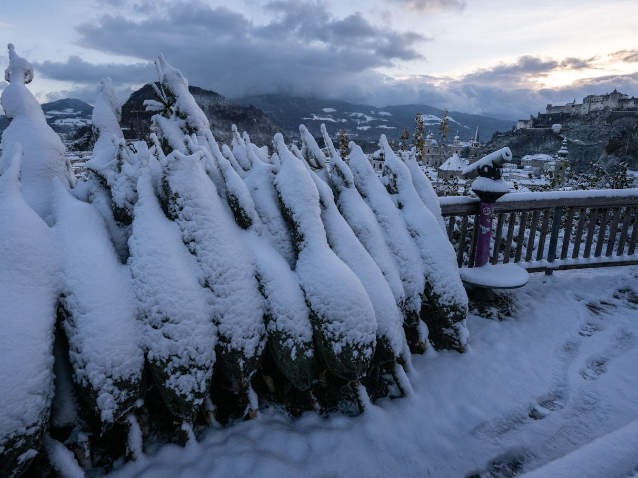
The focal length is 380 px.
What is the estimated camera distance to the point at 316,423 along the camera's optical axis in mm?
2512

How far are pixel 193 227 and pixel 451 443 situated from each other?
213cm

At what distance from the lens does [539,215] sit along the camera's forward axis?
4895mm

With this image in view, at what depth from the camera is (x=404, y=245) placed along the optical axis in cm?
336

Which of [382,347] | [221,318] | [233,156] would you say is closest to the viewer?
[221,318]

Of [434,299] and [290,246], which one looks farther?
[434,299]

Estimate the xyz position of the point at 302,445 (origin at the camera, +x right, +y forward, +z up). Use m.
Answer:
(-0.10, 2.31, -1.26)

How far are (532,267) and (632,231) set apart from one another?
5.03 feet

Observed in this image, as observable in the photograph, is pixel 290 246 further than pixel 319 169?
No

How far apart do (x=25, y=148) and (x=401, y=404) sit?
3.31 metres

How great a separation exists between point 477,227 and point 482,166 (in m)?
0.75

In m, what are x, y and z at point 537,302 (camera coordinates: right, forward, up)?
(2.53, 4.48, -0.73)

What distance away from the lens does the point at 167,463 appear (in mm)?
2131

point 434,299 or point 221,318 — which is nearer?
point 221,318

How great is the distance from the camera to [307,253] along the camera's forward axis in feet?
8.74

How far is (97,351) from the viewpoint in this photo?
192 centimetres

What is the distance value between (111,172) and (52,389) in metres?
1.48

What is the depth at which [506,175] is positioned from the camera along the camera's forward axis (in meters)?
12.8

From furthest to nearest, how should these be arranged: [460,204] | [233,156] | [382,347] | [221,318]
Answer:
[460,204] > [233,156] > [382,347] > [221,318]

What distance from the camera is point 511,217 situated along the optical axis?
4.63 metres

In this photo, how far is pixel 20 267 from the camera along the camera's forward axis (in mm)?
1876

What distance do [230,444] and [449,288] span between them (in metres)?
2.16

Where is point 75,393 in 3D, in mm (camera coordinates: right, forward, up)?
(-1322, 2012, -834)
